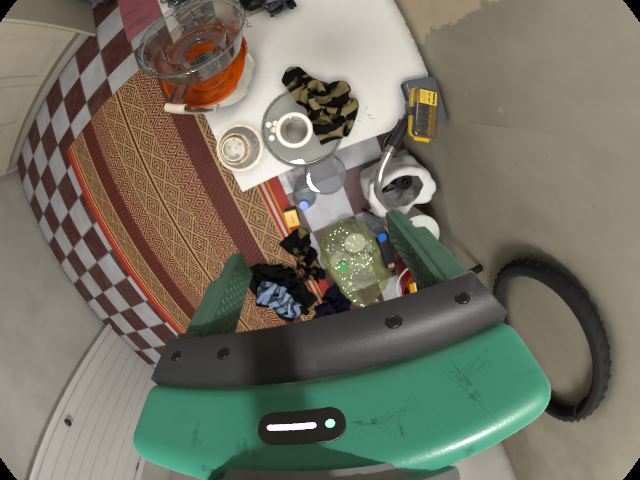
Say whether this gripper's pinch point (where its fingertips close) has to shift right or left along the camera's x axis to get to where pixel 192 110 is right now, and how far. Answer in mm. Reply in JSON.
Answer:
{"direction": "left", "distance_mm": 273}

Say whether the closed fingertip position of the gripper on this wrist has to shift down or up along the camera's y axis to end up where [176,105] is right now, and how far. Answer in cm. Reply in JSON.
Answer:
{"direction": "up", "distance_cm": 23.9}

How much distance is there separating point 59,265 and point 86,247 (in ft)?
2.127

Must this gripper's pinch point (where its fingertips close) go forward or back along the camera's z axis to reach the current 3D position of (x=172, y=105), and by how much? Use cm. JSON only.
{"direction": "forward", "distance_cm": 15.3}

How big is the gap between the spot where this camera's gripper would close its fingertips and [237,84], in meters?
0.421

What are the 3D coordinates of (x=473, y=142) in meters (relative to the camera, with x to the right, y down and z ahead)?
(0.381, -0.242, 0.456)

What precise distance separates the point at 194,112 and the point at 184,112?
6.9 cm

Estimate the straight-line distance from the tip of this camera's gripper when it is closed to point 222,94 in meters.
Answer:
0.434

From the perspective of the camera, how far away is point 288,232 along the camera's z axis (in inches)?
43.28

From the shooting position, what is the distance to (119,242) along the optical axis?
3.484ft

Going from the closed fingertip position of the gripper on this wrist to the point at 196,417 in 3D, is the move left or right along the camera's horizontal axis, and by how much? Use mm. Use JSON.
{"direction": "left", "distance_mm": 28}

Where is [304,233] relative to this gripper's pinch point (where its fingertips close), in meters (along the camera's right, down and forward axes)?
(-0.070, -0.034, 0.953)

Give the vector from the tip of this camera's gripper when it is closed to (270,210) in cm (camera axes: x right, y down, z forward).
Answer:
(-22.3, -13.8, 89.3)

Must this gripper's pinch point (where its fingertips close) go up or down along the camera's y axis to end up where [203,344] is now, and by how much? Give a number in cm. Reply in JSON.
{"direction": "down", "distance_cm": 3.1}

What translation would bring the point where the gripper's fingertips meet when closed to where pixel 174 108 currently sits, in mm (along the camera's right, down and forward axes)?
(-252, -234, 155)

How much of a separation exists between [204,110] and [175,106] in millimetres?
124

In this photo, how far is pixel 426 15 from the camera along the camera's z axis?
0.320m

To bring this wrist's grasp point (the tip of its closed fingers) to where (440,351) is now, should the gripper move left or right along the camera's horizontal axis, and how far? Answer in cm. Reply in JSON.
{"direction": "right", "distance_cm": 3.1}

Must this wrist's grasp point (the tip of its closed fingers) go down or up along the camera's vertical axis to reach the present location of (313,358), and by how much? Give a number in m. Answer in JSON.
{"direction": "down", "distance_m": 0.026}

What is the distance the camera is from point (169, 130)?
2.737 feet
